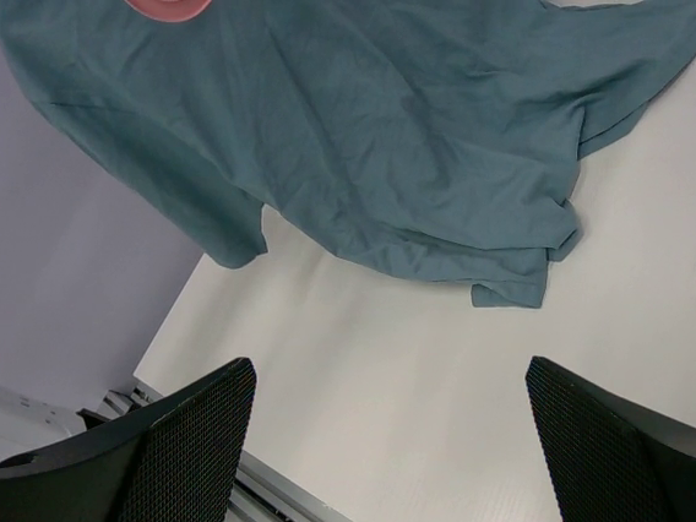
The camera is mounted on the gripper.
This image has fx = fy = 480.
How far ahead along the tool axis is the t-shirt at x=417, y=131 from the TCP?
Roughly 41 cm
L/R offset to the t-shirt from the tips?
Right by 3 cm
